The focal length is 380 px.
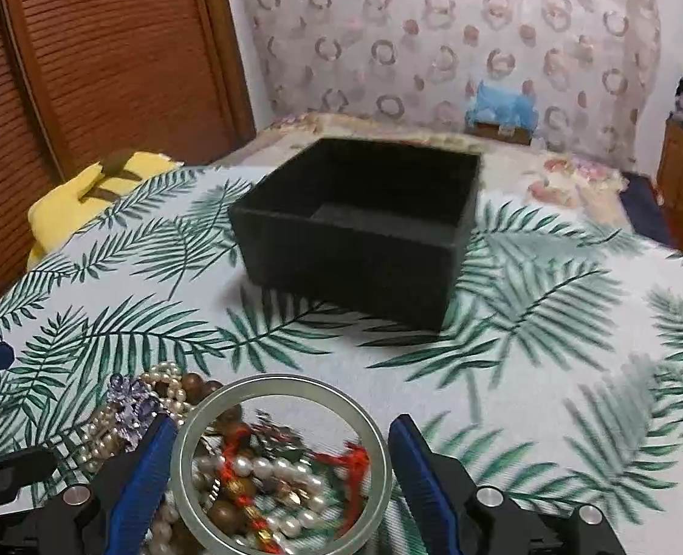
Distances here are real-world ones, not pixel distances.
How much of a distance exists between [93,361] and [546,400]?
0.863 ft

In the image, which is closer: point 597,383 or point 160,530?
point 160,530

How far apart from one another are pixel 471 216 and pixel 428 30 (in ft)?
6.468

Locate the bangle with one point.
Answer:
(281, 476)

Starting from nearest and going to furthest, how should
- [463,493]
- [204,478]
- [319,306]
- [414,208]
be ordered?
1. [463,493]
2. [204,478]
3. [319,306]
4. [414,208]

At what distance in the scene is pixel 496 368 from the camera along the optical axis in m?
0.176

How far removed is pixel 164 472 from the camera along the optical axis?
0.089 m

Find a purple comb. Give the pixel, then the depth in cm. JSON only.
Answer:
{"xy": [130, 403], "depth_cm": 14.1}

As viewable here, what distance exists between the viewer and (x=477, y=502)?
0.068 metres

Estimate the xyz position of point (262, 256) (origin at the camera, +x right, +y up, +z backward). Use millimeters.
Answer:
(-46, 13, -217)

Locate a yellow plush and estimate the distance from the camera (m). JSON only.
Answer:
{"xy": [73, 203], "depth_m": 0.549}

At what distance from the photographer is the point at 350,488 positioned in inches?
5.21

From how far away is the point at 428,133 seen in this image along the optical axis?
4.294 ft

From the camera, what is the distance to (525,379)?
0.556ft

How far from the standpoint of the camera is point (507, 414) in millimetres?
155

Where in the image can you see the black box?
[358,227]

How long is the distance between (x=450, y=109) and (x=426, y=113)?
0.139 meters

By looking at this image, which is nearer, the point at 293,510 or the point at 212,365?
the point at 293,510

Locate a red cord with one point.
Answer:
[355, 464]

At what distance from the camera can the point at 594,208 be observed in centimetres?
89.4

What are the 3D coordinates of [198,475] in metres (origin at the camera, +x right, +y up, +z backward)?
(-0.055, -0.077, -0.124)

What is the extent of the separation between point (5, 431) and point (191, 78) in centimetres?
125.1
